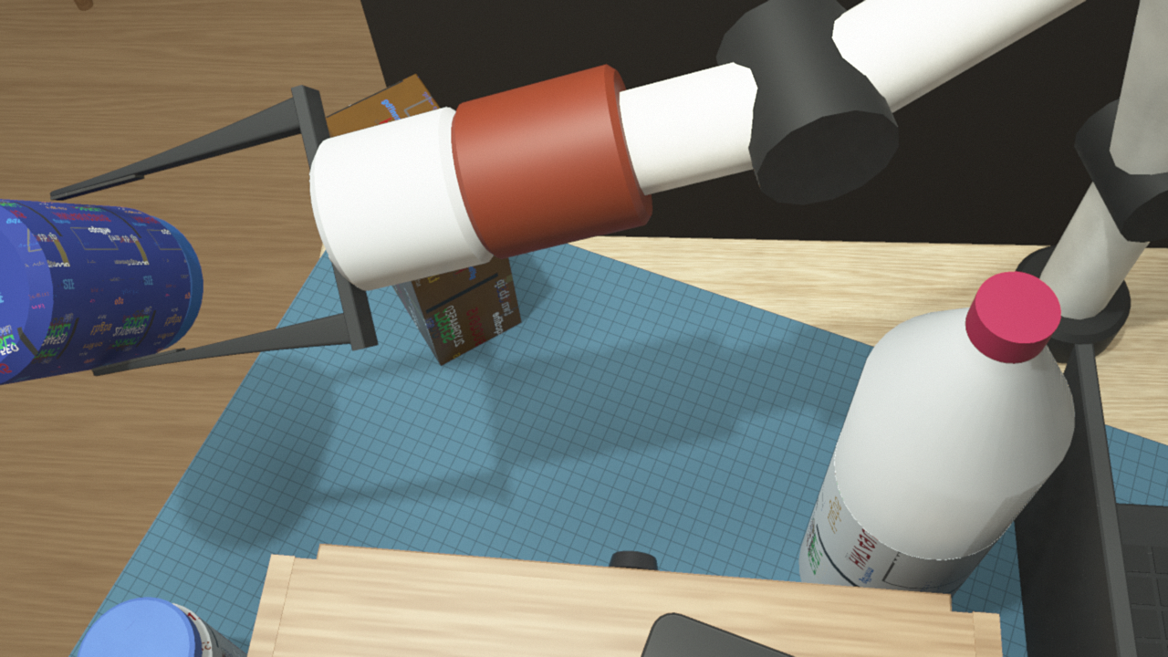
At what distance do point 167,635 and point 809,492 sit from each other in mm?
378

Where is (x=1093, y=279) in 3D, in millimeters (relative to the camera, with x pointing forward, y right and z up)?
(682, 302, 29)

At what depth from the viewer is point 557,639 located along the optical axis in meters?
0.505

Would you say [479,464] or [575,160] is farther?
[479,464]

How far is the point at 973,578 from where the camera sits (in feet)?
2.231

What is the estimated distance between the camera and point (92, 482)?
1612 millimetres

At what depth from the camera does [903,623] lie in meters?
0.500

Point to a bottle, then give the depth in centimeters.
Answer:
[943,443], 45.3 centimeters

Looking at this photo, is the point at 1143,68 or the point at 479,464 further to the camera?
the point at 479,464

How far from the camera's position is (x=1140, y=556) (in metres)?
0.668

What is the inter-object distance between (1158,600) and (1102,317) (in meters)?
0.175

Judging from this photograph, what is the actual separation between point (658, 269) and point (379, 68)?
1294 millimetres

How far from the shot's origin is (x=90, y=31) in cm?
203.8

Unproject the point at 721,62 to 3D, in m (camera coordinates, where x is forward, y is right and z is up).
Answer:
(0.462, 0.055, 0.107)

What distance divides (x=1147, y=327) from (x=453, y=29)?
579 mm

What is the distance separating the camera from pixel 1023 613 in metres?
0.666

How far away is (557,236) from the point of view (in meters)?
0.462

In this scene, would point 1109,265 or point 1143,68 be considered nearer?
point 1143,68
